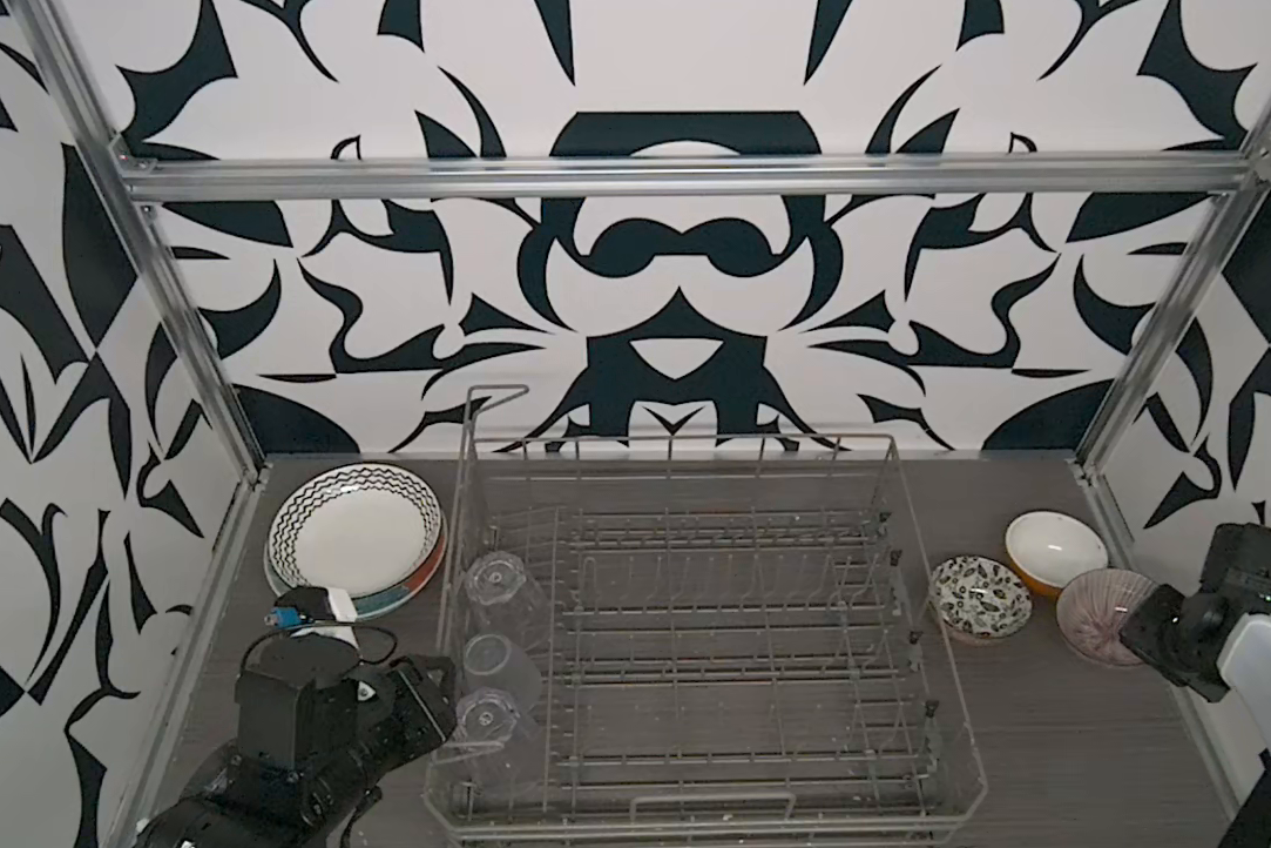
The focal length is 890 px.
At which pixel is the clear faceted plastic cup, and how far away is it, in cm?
(597, 737), 98.7 cm
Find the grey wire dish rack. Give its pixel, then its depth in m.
(671, 643), 1.000 m
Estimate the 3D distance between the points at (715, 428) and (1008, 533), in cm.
40.9
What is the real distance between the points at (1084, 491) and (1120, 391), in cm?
14.2
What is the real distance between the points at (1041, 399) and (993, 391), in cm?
7.3
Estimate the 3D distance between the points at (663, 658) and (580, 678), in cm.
9.4
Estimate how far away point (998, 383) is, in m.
1.185
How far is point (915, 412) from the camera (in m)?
1.230
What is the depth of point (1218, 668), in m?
0.654
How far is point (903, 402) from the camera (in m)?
1.220
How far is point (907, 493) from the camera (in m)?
0.976
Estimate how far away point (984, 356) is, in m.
1.178
